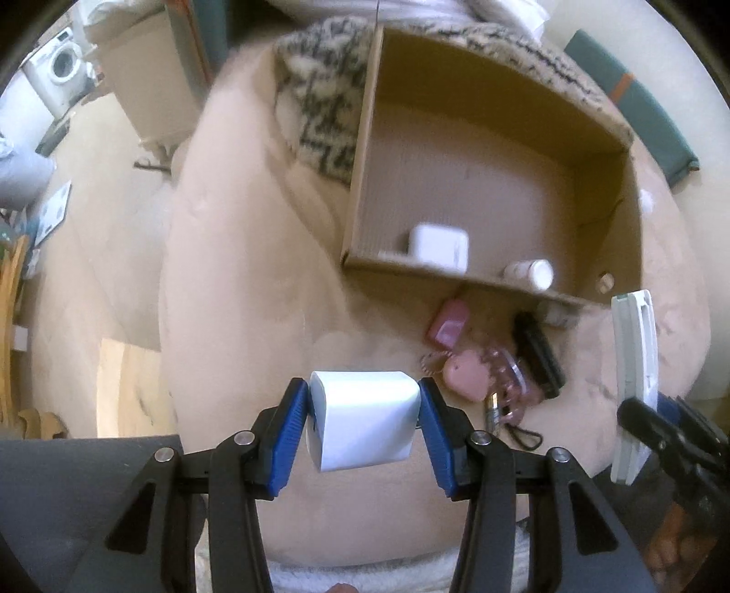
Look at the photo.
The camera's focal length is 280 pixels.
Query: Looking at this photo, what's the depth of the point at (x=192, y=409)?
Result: 187mm.
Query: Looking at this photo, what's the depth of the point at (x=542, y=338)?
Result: 234mm.
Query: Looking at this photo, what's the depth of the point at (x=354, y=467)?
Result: 103mm.
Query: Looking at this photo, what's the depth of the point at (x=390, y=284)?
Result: 231mm.
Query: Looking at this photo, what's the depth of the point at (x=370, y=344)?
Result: 218mm.
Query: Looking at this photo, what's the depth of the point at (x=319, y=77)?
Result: 208mm.
